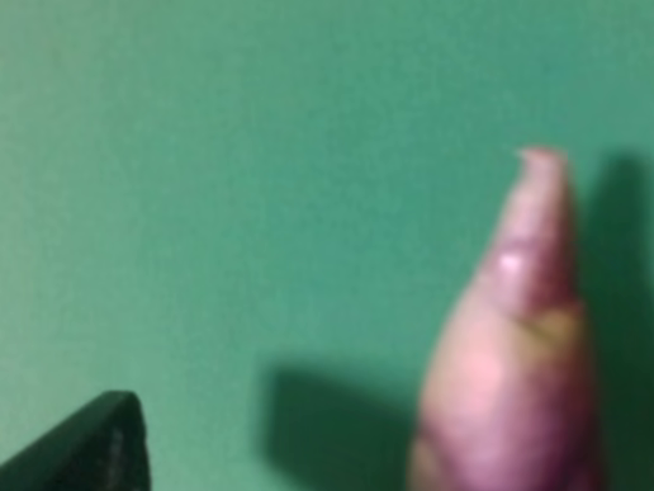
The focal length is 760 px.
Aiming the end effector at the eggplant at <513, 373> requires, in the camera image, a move up.
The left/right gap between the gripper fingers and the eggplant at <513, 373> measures 1.1 centimeters right.
